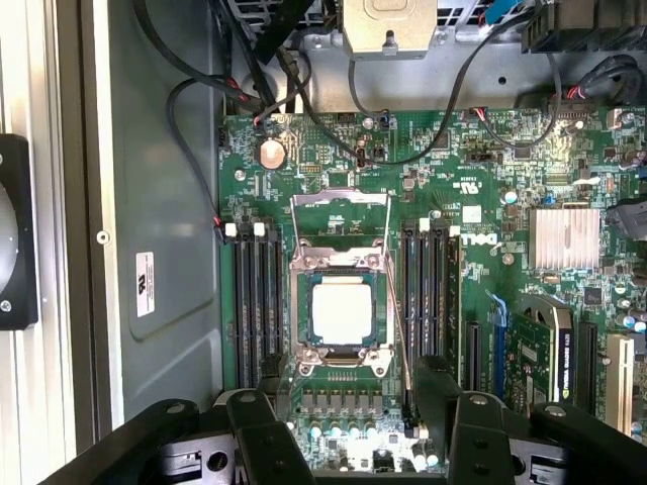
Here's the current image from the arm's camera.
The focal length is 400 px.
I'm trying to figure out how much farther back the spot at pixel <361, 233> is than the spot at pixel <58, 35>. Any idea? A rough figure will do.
15 centimetres
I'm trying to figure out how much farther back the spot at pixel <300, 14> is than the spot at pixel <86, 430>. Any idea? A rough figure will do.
10 centimetres
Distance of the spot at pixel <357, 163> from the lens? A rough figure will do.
28 centimetres
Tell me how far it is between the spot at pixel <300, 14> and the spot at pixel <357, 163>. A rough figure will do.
10 centimetres
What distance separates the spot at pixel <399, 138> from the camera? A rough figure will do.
29 centimetres
